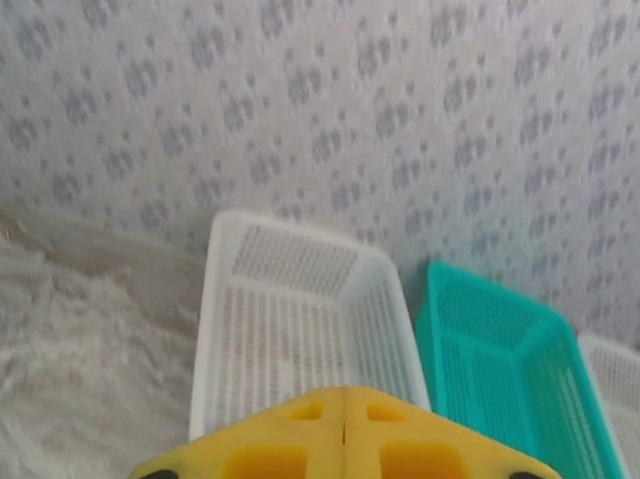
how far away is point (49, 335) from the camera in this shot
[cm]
About 59.5 centimeters
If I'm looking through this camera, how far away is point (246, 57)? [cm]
About 59.2 centimeters
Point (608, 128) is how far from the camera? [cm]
About 66.3 centimeters
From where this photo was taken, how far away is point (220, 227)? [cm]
About 67.4 centimeters
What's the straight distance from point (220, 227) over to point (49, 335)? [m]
About 0.225 meters
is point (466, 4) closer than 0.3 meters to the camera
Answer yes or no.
No
